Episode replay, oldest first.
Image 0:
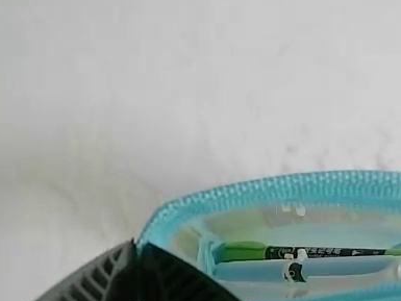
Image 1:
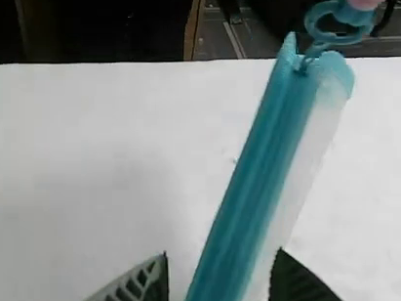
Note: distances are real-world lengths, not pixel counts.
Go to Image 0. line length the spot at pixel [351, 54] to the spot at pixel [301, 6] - 0.044 metres
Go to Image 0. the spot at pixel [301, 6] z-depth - 0.308 metres
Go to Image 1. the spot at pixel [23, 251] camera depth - 0.338 metres
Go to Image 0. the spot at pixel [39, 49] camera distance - 0.308 metres
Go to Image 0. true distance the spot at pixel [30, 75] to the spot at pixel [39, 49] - 0.018 metres
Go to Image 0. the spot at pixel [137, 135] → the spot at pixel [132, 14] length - 0.081 metres
